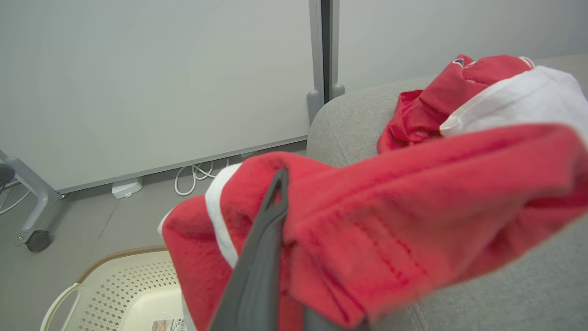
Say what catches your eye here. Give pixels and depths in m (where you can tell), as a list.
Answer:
- basket (133, 290): 0.499 m
- castor wheel (38, 240)

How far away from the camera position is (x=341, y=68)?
2.172 feet

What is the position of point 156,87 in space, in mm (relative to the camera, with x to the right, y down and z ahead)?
(-367, -206, 588)

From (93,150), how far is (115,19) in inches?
15.91

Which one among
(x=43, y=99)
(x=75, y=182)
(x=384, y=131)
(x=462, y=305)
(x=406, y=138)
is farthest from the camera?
(x=75, y=182)

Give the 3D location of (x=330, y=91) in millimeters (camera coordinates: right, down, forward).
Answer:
(114, -230, 703)

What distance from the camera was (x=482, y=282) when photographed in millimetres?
166

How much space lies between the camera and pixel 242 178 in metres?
0.11

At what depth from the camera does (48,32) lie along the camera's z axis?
0.46 m

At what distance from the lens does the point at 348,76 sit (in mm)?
682

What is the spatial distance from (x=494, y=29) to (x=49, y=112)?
4.274 ft

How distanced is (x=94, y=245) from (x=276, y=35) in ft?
2.63

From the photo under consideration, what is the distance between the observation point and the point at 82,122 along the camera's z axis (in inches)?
23.87

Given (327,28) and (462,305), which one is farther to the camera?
(327,28)

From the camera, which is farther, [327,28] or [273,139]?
[273,139]

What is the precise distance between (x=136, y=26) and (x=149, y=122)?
254mm

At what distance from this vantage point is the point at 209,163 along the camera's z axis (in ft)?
2.80

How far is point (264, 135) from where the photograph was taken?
0.75 m
